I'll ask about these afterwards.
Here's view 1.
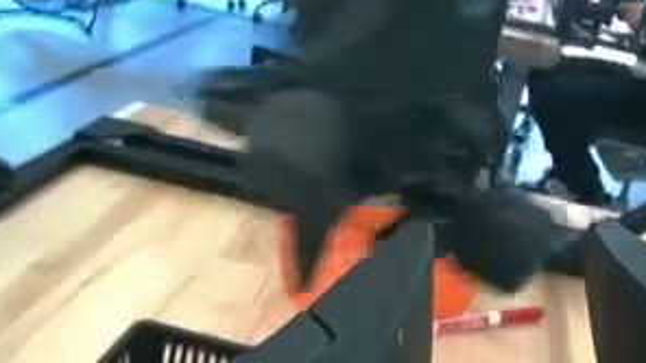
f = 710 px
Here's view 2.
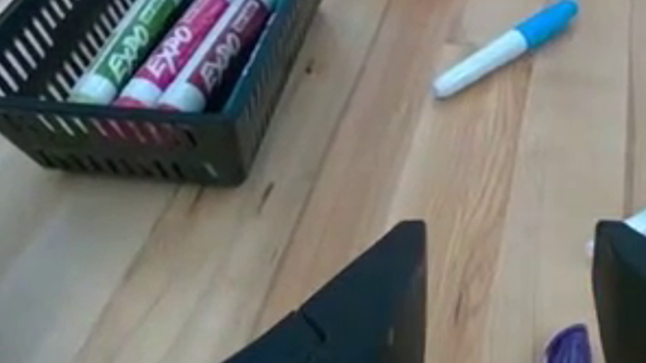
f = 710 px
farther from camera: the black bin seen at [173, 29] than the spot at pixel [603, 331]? Yes
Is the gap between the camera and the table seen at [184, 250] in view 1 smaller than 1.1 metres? Yes
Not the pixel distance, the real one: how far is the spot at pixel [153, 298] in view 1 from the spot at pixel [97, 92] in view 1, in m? 2.95
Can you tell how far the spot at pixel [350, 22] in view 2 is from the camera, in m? 0.35
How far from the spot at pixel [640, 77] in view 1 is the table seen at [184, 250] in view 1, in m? 1.78
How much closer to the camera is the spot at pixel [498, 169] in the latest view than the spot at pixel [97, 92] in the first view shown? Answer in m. 3.07
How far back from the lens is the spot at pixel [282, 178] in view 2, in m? 0.29
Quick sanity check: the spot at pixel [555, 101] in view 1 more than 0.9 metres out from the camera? Yes
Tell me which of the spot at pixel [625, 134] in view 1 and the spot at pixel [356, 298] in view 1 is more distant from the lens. spot at pixel [625, 134] in view 1
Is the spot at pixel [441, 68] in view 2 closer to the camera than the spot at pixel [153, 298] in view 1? Yes
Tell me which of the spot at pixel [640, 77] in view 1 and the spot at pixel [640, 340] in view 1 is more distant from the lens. spot at pixel [640, 77] in view 1
